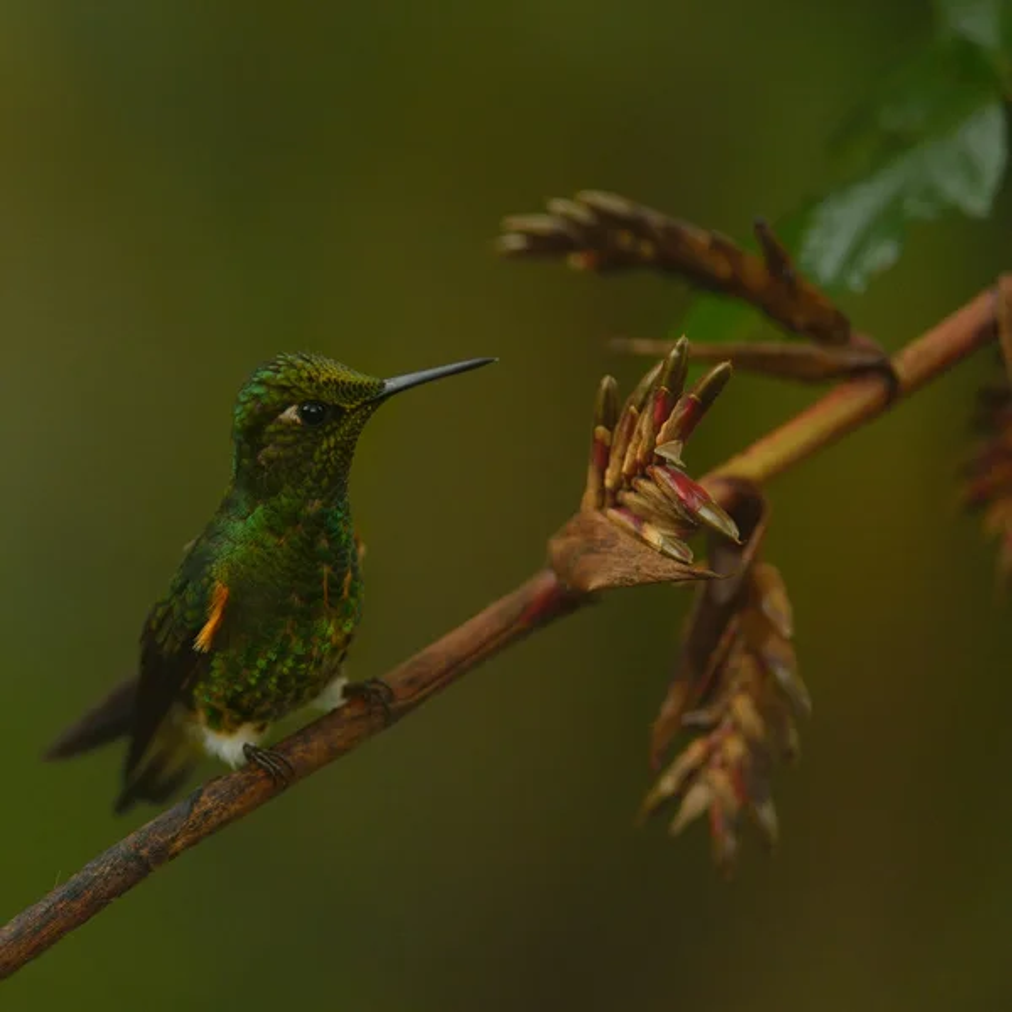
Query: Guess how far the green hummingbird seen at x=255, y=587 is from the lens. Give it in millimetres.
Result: ~315 mm.
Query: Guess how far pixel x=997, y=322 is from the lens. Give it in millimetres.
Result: ~288 mm.
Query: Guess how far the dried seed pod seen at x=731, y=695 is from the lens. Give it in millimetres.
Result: ~269 mm.
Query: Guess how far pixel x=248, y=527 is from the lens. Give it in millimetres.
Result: ~315 mm.
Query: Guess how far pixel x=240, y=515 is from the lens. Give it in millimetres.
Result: ~315 mm.
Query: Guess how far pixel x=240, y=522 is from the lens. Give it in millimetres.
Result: ~315 mm.
